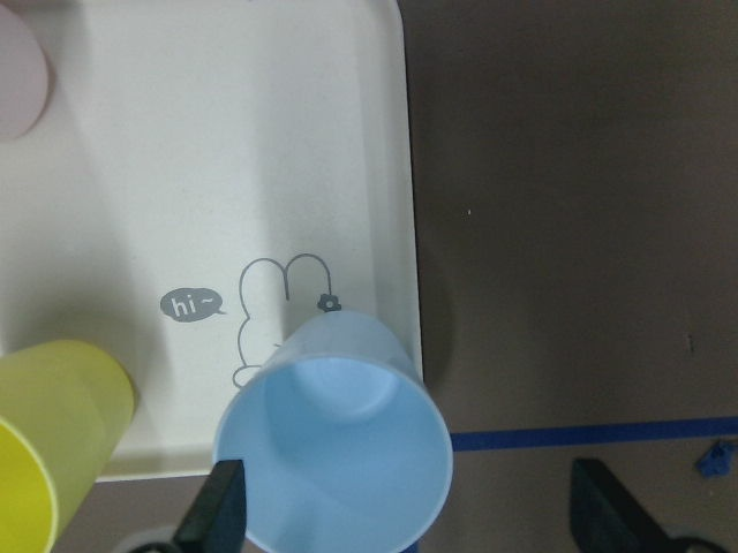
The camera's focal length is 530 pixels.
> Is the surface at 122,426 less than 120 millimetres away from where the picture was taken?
No
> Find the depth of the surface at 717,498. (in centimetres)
27.2 centimetres
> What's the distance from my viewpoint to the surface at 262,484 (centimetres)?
19.2 centimetres
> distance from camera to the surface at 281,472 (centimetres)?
20.4 centimetres
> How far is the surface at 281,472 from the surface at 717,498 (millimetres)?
225 millimetres
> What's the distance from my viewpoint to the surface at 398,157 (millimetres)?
228 millimetres
